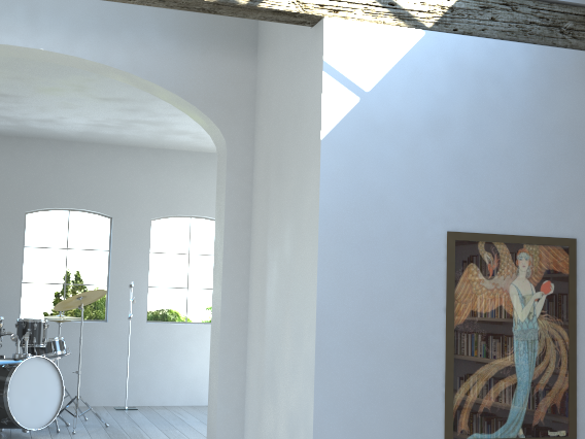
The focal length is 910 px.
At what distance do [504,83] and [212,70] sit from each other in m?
1.80

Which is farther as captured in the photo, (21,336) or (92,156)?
(92,156)

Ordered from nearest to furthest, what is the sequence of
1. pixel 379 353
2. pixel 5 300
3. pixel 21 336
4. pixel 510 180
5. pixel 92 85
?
pixel 379 353 → pixel 510 180 → pixel 92 85 → pixel 21 336 → pixel 5 300

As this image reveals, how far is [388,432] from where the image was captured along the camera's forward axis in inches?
170

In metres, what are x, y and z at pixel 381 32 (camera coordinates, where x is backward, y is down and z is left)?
(-4.48, -0.92, -0.44)

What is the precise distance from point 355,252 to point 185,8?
1.42m

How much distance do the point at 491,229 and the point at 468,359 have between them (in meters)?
0.66

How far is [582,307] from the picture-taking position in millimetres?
4692

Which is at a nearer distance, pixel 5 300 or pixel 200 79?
pixel 200 79

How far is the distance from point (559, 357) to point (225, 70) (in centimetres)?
256

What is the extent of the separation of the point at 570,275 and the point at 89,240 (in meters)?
6.84

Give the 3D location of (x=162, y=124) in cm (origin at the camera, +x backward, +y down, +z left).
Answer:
(-913, -95, 130)

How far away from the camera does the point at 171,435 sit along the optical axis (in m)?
8.15

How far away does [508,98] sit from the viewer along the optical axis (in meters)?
4.66

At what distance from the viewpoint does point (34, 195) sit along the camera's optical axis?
10.2m

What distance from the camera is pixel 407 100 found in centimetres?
449

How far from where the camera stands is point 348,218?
4347mm

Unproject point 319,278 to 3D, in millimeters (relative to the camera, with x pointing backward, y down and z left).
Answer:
(-4282, 277, -129)

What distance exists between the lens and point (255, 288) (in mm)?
5336

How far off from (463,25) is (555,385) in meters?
1.89

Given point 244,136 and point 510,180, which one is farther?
point 244,136

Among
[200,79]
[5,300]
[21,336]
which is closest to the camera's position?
[200,79]

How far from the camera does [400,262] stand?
441 centimetres
